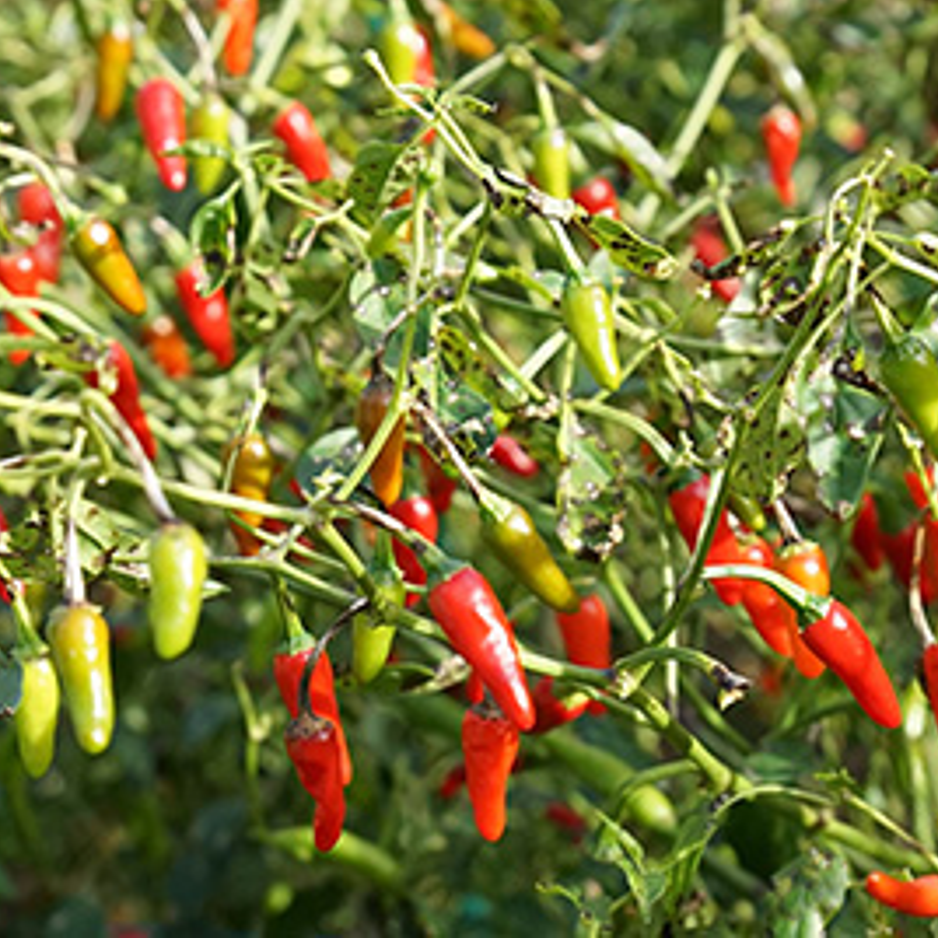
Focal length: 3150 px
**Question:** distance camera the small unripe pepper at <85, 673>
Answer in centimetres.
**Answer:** 60.7 centimetres.

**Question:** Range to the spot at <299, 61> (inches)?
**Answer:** 32.0 inches.

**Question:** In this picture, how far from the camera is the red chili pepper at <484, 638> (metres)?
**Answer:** 0.630 metres.

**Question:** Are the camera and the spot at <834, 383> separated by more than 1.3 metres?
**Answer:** Nope.

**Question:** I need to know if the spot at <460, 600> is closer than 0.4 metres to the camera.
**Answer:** Nope.

